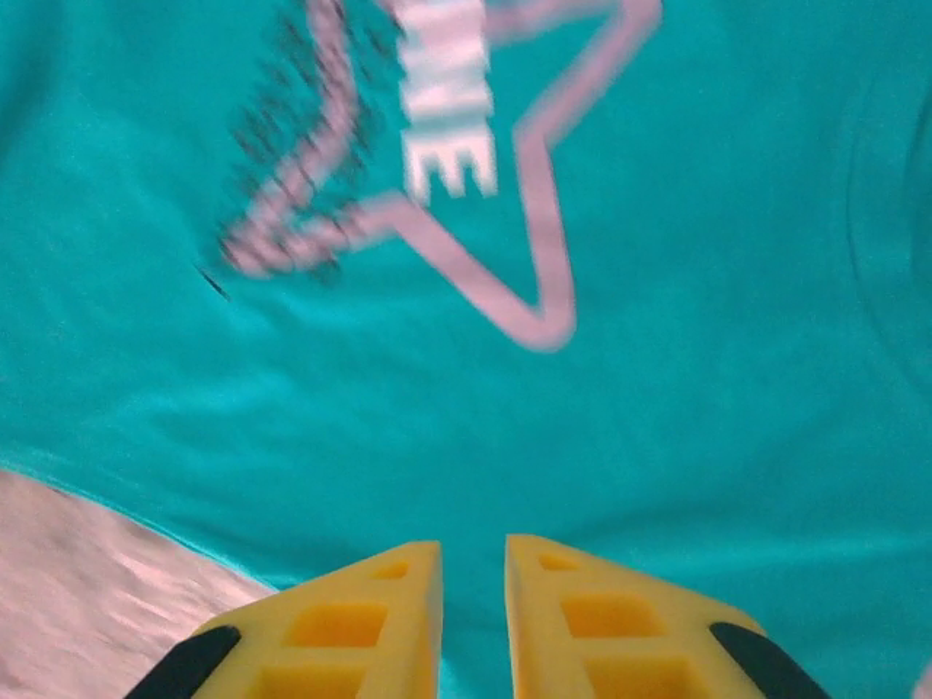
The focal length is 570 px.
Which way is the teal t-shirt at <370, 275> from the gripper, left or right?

From what I can see, left.

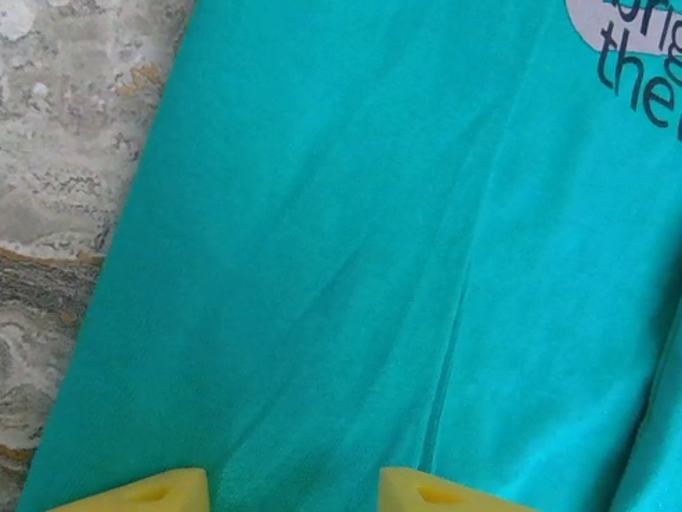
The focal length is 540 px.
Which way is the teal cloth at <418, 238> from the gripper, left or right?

From what I can see, right.

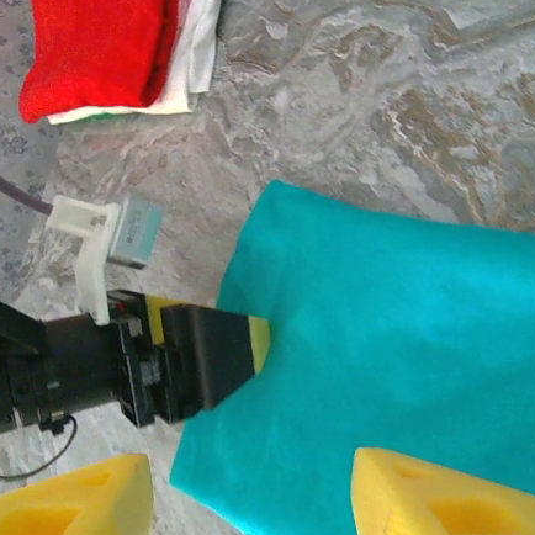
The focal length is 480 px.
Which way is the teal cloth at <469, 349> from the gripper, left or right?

From what I can see, right.

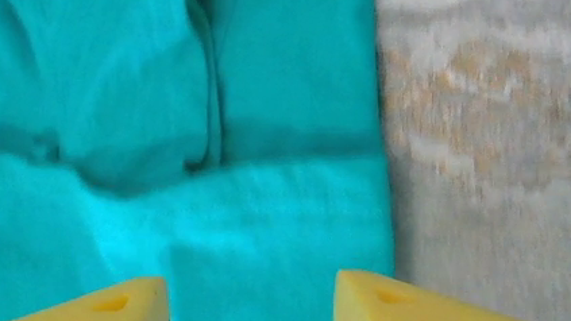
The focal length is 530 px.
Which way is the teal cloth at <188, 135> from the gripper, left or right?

From what I can see, left.

